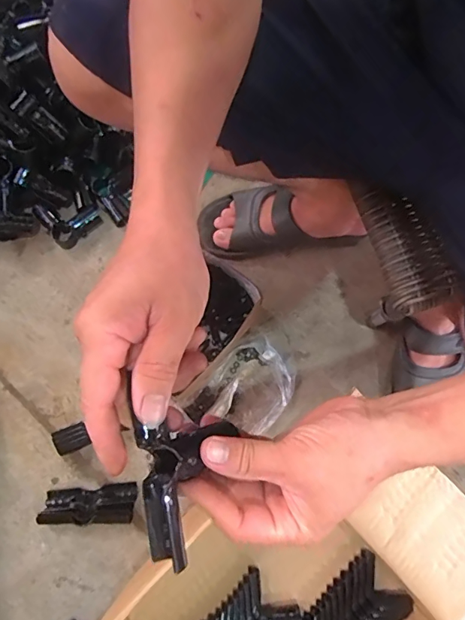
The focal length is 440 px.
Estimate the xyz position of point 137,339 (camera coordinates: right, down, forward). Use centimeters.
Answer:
(-5.8, 1.8, 26.8)

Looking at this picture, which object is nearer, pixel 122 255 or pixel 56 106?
pixel 122 255

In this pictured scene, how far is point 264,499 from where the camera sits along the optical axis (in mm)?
307

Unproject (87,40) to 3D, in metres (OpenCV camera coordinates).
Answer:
(-0.120, -0.224, 0.371)

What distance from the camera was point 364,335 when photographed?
69.9 centimetres

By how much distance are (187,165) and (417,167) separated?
0.269 metres

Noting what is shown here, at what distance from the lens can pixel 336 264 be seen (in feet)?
2.386

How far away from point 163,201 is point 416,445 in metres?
0.225

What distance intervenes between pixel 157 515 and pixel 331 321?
1.569 feet

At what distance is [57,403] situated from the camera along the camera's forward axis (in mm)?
685

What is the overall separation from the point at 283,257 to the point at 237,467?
1.607 ft

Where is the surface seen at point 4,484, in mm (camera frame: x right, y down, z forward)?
(-347, 265, 664)

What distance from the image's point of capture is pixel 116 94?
394 millimetres

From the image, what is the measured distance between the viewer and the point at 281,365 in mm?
675

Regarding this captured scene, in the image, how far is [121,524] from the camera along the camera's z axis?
63.9 centimetres

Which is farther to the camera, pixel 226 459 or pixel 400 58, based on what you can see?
pixel 400 58

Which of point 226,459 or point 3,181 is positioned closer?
point 226,459

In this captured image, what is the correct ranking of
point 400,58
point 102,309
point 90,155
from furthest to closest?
point 90,155, point 400,58, point 102,309

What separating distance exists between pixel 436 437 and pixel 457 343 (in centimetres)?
40.5

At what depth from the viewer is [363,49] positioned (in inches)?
16.22

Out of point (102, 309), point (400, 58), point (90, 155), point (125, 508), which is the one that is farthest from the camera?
point (90, 155)

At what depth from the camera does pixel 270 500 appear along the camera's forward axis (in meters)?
0.299

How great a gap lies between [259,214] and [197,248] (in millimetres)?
428
